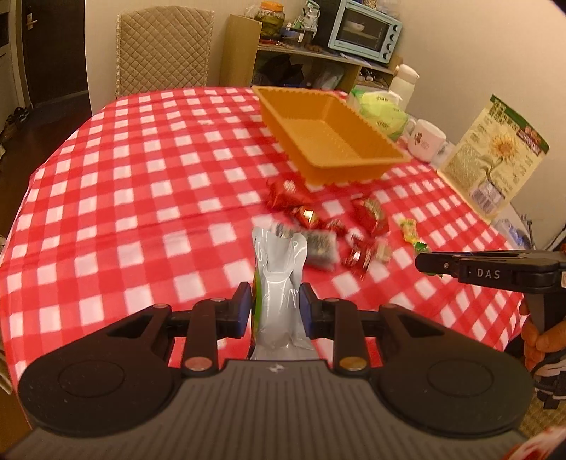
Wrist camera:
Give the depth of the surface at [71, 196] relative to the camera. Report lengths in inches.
10.9 in

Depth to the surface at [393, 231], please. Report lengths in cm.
34.8 cm

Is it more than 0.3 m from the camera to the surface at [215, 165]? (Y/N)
Y

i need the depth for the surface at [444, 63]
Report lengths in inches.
35.8 in

